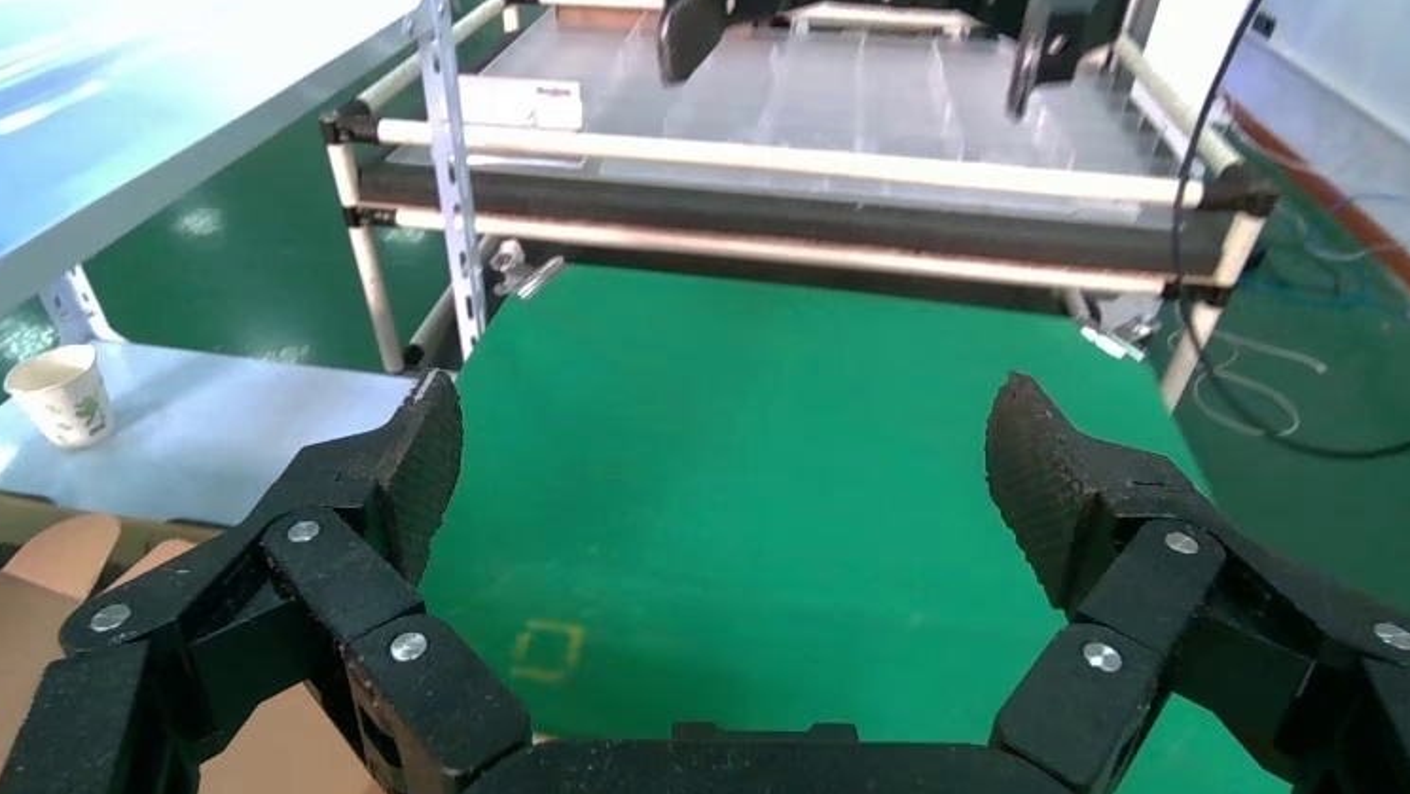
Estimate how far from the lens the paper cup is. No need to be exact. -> Along the camera's viewing axis, the paper cup is 30 inches out.
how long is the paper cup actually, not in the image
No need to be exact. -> Taking its longest dimension, the paper cup measures about 4 inches.
